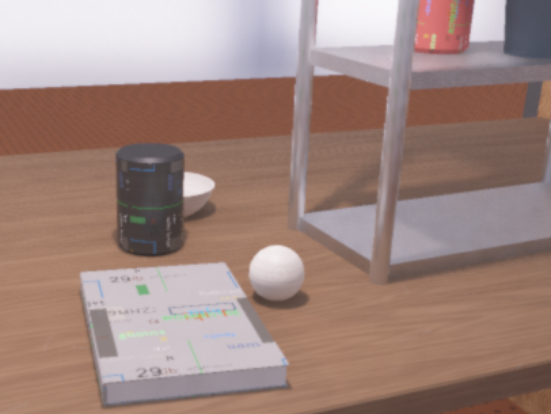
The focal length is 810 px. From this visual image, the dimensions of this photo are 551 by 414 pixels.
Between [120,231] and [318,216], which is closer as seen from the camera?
[120,231]

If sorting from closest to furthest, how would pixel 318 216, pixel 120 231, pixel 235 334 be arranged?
1. pixel 235 334
2. pixel 120 231
3. pixel 318 216

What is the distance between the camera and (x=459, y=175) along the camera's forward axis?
1245 mm

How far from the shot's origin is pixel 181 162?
2.843 feet

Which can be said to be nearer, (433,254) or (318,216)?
(433,254)

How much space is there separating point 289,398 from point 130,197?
1.073 feet

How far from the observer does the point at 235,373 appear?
0.62m

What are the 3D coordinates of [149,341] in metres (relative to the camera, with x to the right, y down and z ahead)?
(-0.102, 0.109, 0.653)

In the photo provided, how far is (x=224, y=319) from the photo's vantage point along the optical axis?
2.291ft

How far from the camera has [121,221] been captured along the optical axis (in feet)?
2.87

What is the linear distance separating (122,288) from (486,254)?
40.9 cm

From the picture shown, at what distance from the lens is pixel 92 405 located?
1.951 feet

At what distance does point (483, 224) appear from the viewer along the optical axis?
984mm

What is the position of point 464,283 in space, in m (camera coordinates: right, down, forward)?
(0.196, 0.079, 0.855)

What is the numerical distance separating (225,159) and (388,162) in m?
0.51

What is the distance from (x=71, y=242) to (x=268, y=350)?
13.76 inches

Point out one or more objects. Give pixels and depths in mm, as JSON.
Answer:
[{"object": "can", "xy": [149, 198], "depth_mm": 853}, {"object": "ball", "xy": [276, 273], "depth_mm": 759}, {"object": "jar", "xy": [445, 7], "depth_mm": 890}]

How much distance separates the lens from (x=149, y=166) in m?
0.84
